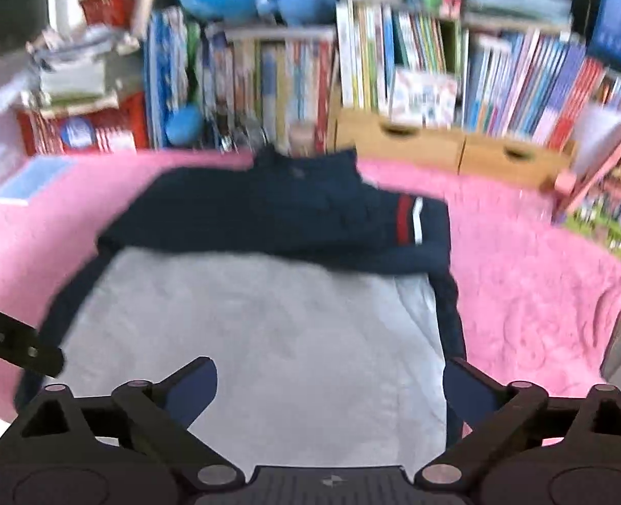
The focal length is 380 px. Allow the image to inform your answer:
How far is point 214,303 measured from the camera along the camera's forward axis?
0.382m

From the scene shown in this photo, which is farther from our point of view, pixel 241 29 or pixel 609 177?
pixel 241 29

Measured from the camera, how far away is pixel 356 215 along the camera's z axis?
0.494 metres

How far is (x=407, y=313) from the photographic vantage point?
1.254ft

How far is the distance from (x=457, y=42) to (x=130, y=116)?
62.7 cm

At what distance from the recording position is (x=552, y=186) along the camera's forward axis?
63.8 centimetres

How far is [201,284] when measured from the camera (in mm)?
402

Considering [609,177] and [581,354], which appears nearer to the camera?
[581,354]

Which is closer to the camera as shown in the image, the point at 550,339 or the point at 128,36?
the point at 550,339

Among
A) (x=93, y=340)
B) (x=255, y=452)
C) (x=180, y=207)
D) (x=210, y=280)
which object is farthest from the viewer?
(x=180, y=207)

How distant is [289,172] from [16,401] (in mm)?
497

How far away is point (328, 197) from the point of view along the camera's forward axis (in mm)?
537

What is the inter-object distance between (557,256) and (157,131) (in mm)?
736

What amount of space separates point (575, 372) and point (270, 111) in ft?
2.152

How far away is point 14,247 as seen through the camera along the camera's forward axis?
0.464m

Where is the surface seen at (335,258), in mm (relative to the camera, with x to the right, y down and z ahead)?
(28, 7, 436)

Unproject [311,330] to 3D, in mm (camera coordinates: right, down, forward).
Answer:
(1, 74, 363)

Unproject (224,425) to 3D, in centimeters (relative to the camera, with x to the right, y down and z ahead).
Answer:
(-7.0, 13.7, 28.0)

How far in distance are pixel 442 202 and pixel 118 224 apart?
46.6 cm

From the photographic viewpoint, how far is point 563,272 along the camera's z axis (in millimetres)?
463

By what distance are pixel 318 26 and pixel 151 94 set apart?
1.081 ft

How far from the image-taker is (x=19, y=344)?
0.134 metres

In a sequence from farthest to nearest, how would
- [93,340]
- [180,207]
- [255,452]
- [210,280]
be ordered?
[180,207] → [210,280] → [93,340] → [255,452]
